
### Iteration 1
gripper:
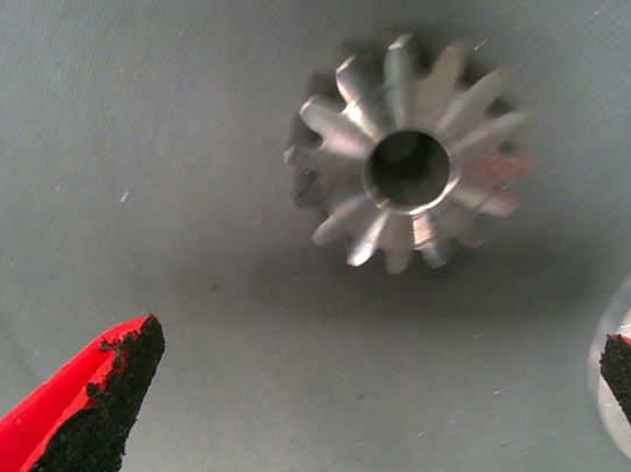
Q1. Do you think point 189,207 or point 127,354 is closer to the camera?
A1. Point 127,354 is in front.

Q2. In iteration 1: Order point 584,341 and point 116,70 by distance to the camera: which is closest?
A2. Point 116,70 is the nearer one.

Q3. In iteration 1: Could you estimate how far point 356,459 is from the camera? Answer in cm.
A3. Looks like 15.3 centimeters.


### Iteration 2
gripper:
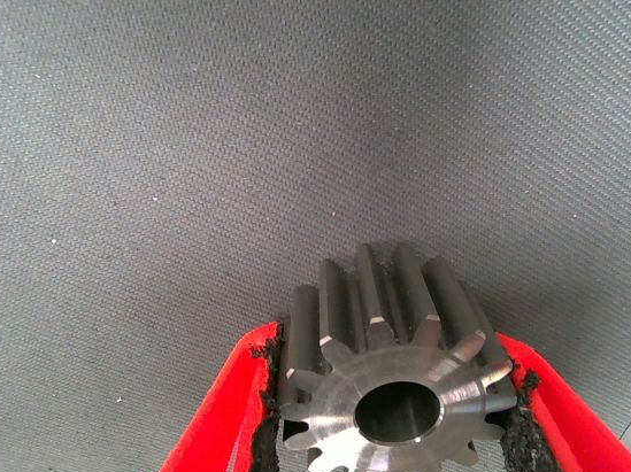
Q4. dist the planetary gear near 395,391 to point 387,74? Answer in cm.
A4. They're about 5.5 centimeters apart.

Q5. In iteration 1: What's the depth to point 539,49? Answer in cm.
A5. Approximately 8.6 centimeters.

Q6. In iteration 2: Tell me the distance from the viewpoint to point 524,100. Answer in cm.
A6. 7.5 centimeters.

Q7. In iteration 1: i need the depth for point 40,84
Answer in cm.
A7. It's 9.3 centimeters away.

